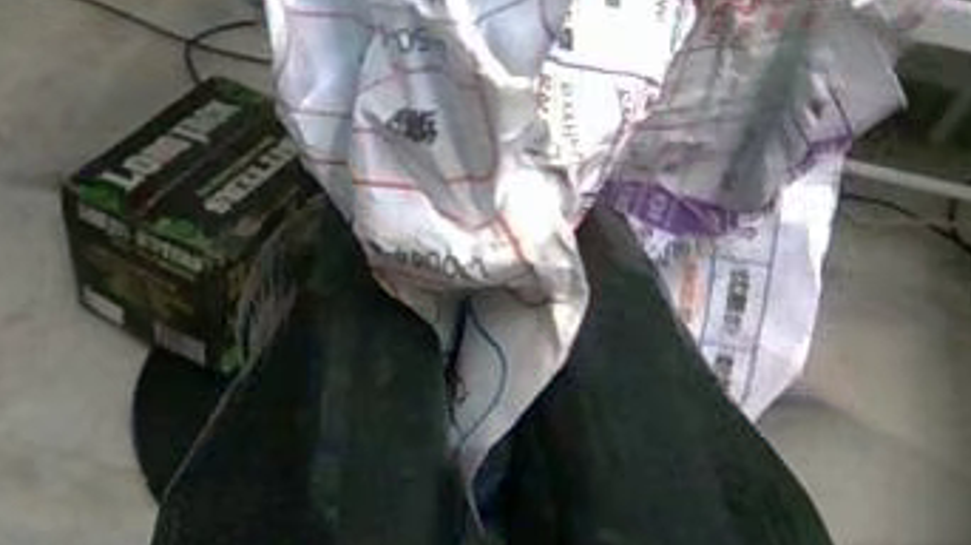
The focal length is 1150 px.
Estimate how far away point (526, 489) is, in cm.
6.4
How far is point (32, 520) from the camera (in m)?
0.918
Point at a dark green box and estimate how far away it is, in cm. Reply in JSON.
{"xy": [171, 214], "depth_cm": 96.6}
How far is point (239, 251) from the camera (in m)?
0.945
